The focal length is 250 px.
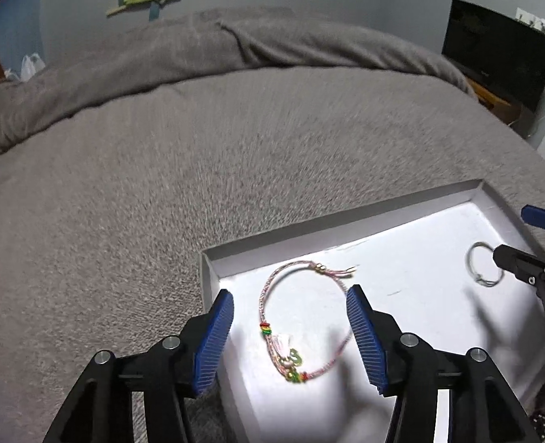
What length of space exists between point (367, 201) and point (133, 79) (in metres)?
0.575

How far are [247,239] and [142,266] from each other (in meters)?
0.104

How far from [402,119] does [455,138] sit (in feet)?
0.326

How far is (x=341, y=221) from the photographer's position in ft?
0.577

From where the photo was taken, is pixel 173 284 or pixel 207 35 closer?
pixel 173 284

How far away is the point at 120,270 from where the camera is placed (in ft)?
0.616

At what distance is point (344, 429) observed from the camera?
104 millimetres

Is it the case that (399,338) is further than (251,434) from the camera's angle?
No

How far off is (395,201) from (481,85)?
135.3 cm

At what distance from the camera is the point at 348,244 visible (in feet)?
0.631

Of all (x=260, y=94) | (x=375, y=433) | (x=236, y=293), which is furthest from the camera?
(x=260, y=94)

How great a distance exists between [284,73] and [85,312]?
0.542 meters

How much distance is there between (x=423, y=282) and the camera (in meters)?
0.167

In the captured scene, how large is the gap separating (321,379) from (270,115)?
0.332 m

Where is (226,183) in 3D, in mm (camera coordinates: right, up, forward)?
(-48, 39, 251)

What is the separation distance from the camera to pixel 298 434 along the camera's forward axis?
105mm

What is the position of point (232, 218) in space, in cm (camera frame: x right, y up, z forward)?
(-3.5, 0.3, 22.0)

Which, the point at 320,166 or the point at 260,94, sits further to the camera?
the point at 260,94

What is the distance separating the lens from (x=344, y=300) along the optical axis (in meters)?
0.163

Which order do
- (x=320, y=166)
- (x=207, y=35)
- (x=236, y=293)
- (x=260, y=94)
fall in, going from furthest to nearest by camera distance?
(x=207, y=35), (x=260, y=94), (x=320, y=166), (x=236, y=293)

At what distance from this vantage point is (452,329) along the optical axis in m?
0.138

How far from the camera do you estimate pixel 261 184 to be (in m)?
0.247

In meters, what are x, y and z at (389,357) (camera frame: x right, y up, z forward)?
(0.037, -0.044, 0.066)
